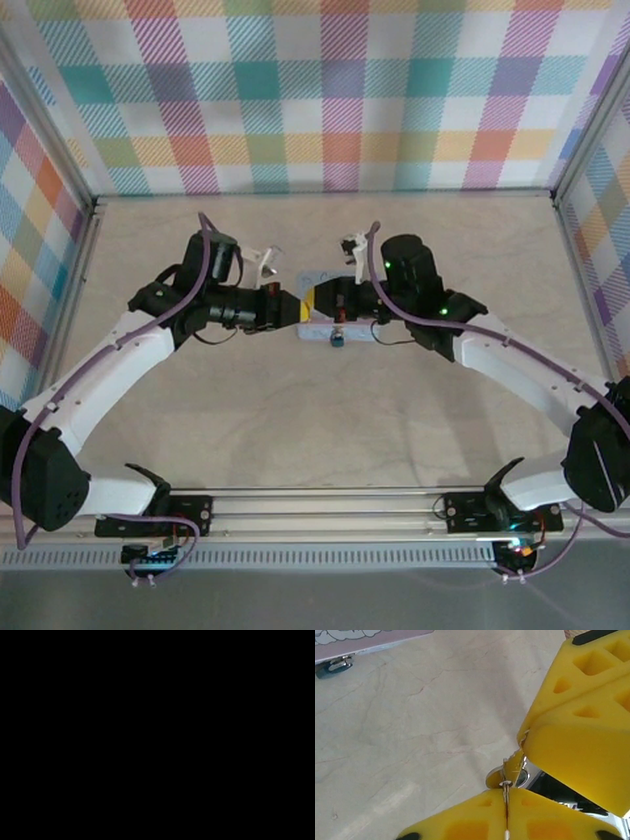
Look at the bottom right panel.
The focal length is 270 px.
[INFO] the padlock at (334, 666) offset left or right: Left 0.15 m.
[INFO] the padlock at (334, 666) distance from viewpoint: 0.23 m.
